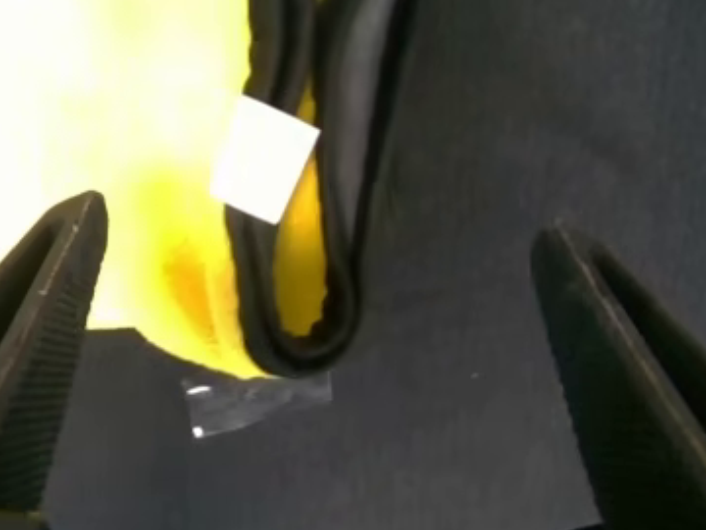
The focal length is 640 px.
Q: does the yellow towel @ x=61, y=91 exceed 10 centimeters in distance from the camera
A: yes
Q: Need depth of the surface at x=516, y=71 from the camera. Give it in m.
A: around 0.22 meters
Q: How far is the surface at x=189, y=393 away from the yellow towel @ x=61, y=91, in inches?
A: around 5 inches
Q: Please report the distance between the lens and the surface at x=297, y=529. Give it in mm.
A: around 272 millimeters
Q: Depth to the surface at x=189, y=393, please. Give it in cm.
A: around 23 centimeters
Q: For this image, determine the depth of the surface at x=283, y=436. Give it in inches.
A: around 10 inches
